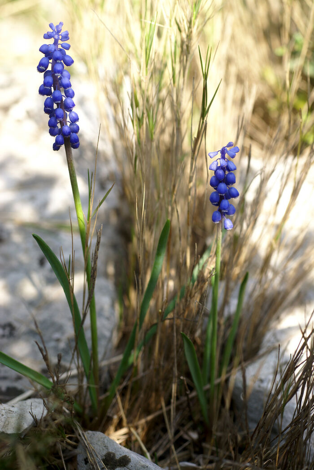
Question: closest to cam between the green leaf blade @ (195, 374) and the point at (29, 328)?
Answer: In this photo, of the green leaf blade @ (195, 374) and the point at (29, 328), the one closer to the camera is the green leaf blade @ (195, 374).

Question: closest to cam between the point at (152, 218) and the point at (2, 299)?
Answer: In this photo, of the point at (152, 218) and the point at (2, 299), the one closer to the camera is the point at (152, 218).

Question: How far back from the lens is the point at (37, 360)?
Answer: From the lens, the point at (37, 360) is about 248 mm away.

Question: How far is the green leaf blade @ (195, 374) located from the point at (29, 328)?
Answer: The estimated distance from the point at (29, 328) to the green leaf blade @ (195, 374) is 88 mm.

